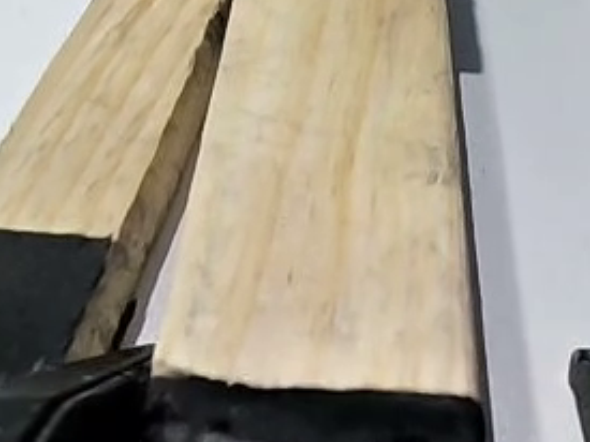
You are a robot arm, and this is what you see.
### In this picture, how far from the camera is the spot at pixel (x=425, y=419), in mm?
Looks like 76mm.

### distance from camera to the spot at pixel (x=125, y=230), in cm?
10.9cm, roughly.

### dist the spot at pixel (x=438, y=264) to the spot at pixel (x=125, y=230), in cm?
Best guess: 5.0cm.

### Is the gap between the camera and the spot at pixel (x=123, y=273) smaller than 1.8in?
No.

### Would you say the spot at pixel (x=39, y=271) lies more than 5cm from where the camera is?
Yes.

